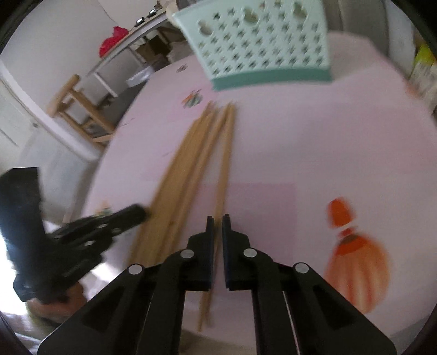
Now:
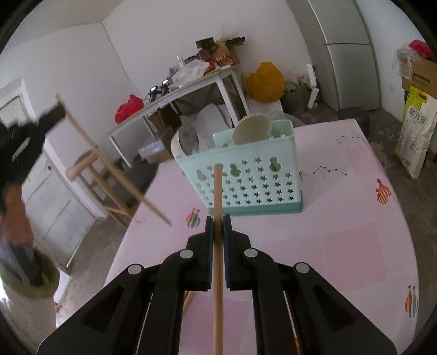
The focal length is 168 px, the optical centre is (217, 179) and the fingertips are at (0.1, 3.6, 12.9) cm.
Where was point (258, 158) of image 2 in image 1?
[279, 2]
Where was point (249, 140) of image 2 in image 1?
out of view
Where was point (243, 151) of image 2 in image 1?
out of view
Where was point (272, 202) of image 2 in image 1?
[295, 64]
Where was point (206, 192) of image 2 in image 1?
[211, 54]
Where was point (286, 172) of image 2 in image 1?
[314, 23]
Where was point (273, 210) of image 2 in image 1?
[297, 78]
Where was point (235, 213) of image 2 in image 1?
[249, 81]
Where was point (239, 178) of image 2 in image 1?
[255, 28]
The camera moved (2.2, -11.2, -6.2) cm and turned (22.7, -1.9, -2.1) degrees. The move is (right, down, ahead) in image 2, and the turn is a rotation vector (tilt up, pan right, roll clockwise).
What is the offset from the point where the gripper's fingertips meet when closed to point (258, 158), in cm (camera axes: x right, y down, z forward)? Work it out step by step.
In image 1: (279, 2)
Lens distortion: too large to triangulate
Depth by eye ≈ 21.8 cm
Right of the camera ≈ 5.5 cm
Down from the camera ≈ -2.8 cm
From the fingertips = (right, down, depth) − fingertips = (5.5, -2.8, 21.8) − (0.1, 3.6, 12.9) = (5.4, -6.4, 8.9) cm
Between the fingers? no
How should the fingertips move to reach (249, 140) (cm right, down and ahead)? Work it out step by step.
In image 1: out of view, so can't triangulate
Depth by eye ≈ 21.1 cm
Right of the camera ≈ 4.2 cm
Down from the camera ≈ -5.0 cm
From the fingertips = (right, down, depth) − fingertips = (4.2, -5.0, 21.1) − (0.1, 3.6, 12.9) = (4.1, -8.6, 8.2) cm
Between the fingers? no
